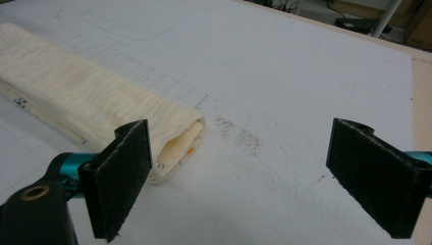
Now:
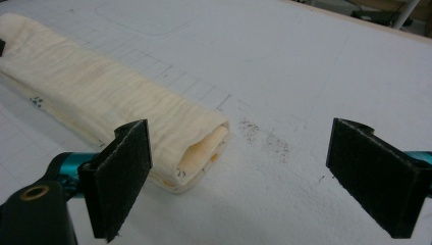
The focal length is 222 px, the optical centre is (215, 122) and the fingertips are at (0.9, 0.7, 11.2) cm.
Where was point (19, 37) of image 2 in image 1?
[5, 40]
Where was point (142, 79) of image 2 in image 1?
[124, 80]
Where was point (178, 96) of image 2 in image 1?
[158, 96]
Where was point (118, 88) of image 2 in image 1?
[102, 90]
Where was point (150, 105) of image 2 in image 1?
[132, 105]
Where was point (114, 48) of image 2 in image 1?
[99, 52]
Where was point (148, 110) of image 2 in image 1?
[130, 110]
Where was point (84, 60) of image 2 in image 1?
[68, 63]
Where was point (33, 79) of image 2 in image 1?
[20, 81]
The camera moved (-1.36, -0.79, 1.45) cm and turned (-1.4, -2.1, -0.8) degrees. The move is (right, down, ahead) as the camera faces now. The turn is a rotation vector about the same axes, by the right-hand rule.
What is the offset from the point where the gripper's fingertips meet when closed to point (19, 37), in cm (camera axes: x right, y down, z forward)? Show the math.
Same point in image 1: (5, 40)
Lens distortion: small
With the camera's turn undone = (5, 40) rotated by (1.4, 2.1, 0.8) degrees = (19, 34)
Shift in y = 34 - 37 = -3 px, too small to triangulate
Estimated depth ≈ 23.5 cm
Right of the camera ≈ -20.9 cm
Down from the camera ≈ -9.0 cm
From the fingertips = (right, down, depth) - fingertips = (-20.9, -9.0, 23.5) - (0.9, 0.7, 11.2) = (-21.8, -9.7, 12.3) cm
Between the fingers? no
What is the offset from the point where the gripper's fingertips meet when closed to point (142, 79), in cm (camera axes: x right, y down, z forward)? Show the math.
Same point in image 1: (124, 80)
Lens distortion: small
With the camera's turn undone = (124, 80) rotated by (1.4, 2.1, 0.8) degrees = (134, 74)
Shift in x = 134 - 142 = -8 px, too small to triangulate
Estimated depth ≈ 20.0 cm
Right of the camera = (x - centre x) · depth / focal length = (142 - 215) · 20.0 / 222 = -6.6 cm
Down from the camera = (y - centre y) · depth / focal length = (79 - 122) · 20.0 / 222 = -3.9 cm
From the fingertips = (right, down, depth) - fingertips = (-6.6, -3.9, 20.0) - (0.9, 0.7, 11.2) = (-7.5, -4.6, 8.8) cm
Between the fingers? no
